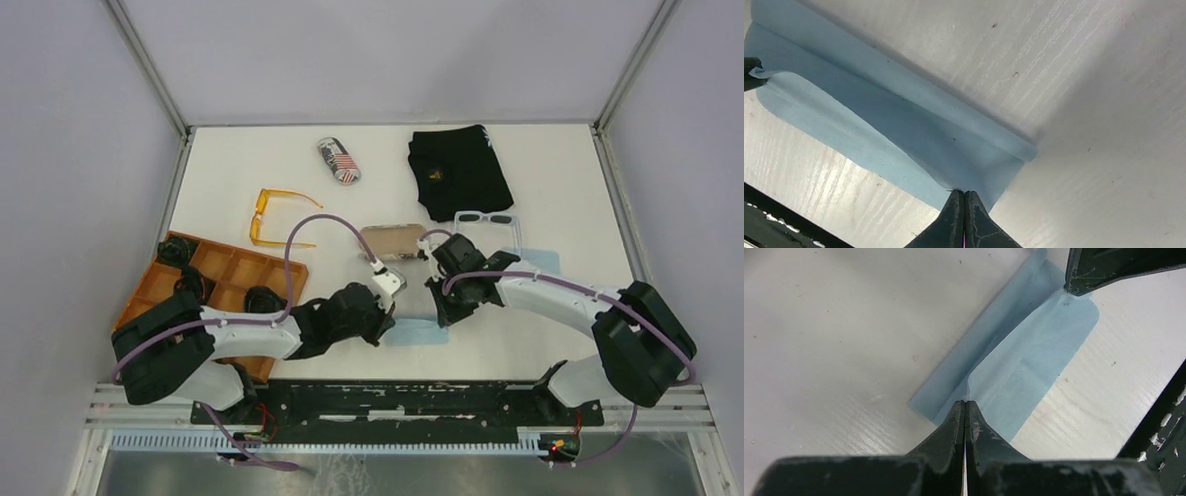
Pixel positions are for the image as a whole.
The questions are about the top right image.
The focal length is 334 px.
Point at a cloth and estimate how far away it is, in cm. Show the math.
Position in the image: (884, 125)
Edges: (746, 32), (1006, 186)
Size in the image = √((1006 - 746)² + (186 - 32)²) = 302 px
Physical size ≈ 14.2 cm
Depth = focal length × physical size / size in the image = 334 × 14.2 / 302 = 15.7 cm
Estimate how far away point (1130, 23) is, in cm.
11.6
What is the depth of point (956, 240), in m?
0.091
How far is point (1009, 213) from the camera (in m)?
0.175
